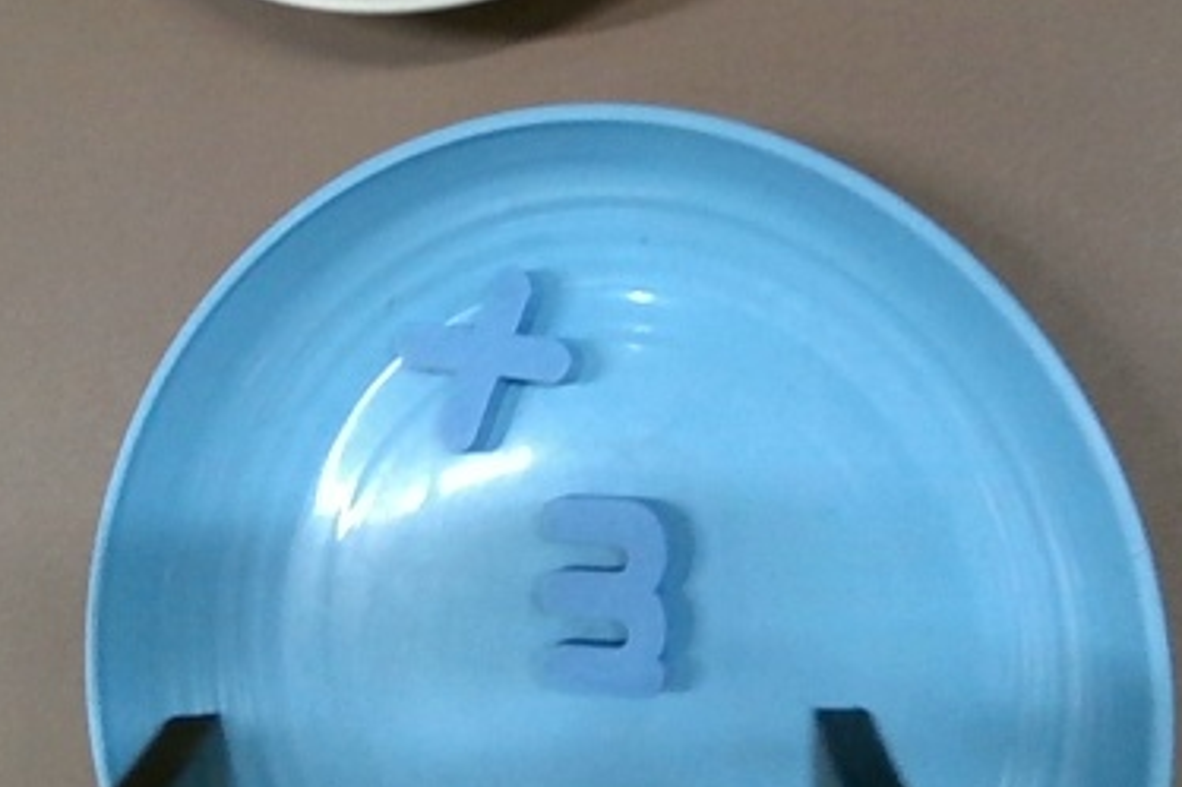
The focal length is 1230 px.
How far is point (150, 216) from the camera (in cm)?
27.9
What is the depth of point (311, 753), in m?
0.239
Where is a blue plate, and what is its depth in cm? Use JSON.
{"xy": [870, 469], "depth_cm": 21.4}
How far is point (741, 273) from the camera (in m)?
0.221
